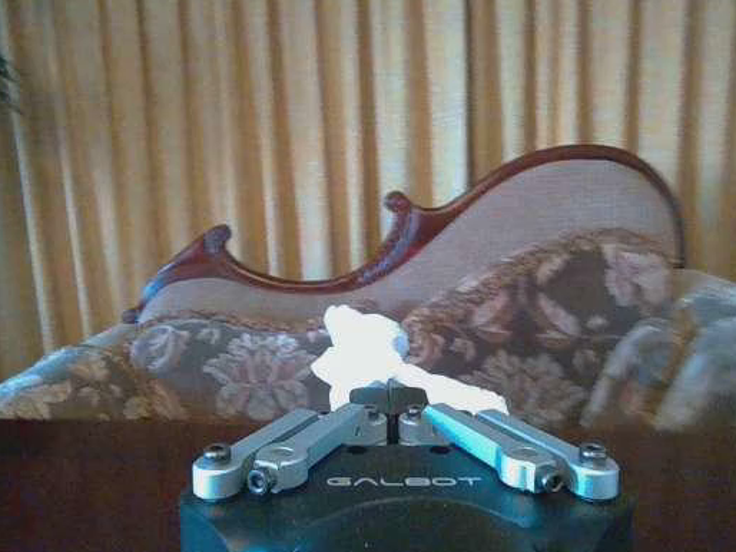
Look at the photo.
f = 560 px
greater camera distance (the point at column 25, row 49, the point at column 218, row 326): the point at column 25, row 49
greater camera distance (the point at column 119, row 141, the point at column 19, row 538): the point at column 119, row 141
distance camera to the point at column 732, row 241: 2.13 m
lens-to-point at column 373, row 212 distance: 2.23 m
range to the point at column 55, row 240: 2.39 m
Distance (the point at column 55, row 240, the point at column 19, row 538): 2.31 m
